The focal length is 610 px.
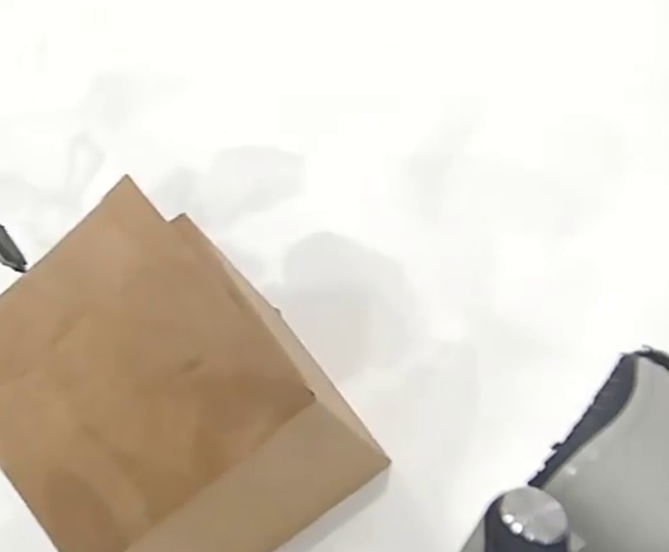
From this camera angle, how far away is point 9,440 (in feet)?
0.556

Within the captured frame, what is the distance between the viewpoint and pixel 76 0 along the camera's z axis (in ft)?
1.419

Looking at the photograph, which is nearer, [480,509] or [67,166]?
[480,509]

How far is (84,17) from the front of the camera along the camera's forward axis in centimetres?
42.0

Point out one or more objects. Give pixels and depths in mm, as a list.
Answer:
- carton [146, 407]: 168 mm

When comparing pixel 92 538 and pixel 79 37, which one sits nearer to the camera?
pixel 92 538

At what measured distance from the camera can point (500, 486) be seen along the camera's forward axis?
0.685ft

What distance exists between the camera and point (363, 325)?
250 millimetres

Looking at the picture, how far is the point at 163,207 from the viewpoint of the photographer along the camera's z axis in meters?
0.316

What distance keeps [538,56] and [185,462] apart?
0.730 feet

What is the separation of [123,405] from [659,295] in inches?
7.02

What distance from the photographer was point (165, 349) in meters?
0.172

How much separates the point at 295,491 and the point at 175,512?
46mm

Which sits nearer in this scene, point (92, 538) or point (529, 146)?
point (92, 538)

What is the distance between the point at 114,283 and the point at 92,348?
0.021m

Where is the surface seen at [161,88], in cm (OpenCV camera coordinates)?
(-10.5, -11.1, 35.9)

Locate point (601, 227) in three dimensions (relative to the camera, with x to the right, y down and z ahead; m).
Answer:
(0.092, -0.016, 0.238)

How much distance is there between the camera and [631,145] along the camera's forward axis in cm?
24.9
